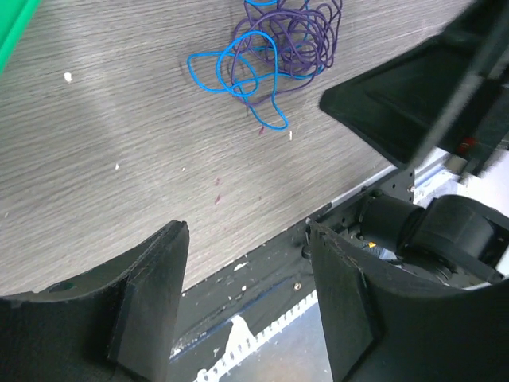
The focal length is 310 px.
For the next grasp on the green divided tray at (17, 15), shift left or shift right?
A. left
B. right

A. left

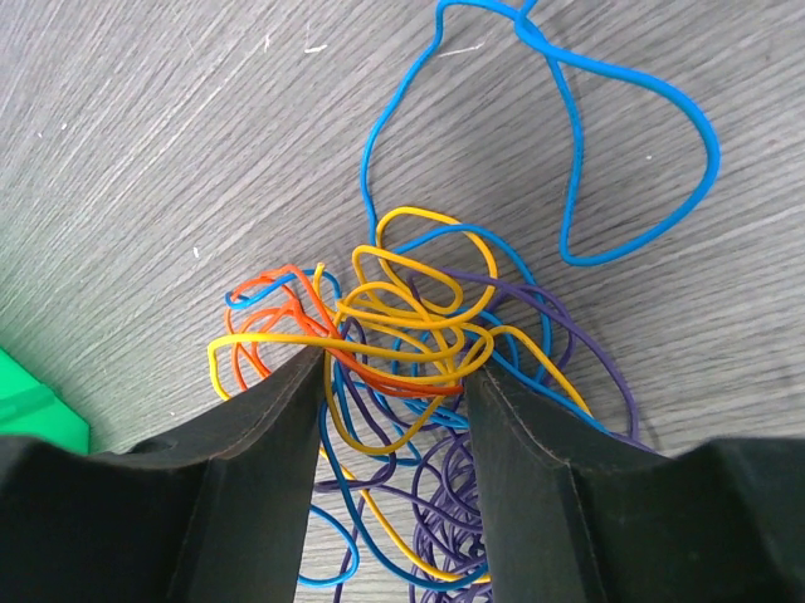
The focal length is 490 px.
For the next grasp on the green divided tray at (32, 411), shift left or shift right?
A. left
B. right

A. left

